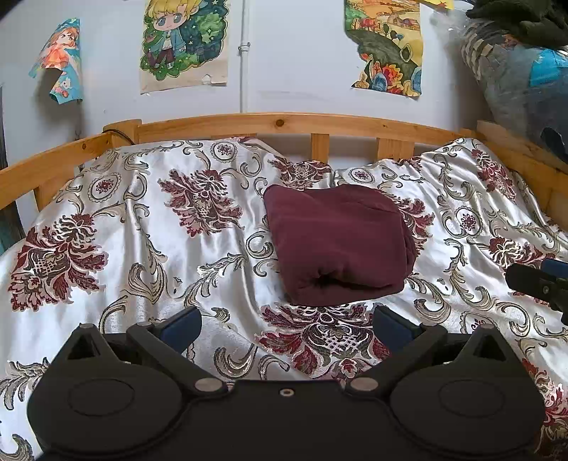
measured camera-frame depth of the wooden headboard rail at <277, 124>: 63.4 cm
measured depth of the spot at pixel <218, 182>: 50.9 cm
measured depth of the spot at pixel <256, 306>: 30.8 cm
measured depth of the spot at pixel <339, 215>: 41.5 cm
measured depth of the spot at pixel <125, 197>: 35.5 cm
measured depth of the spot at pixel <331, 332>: 28.2 cm
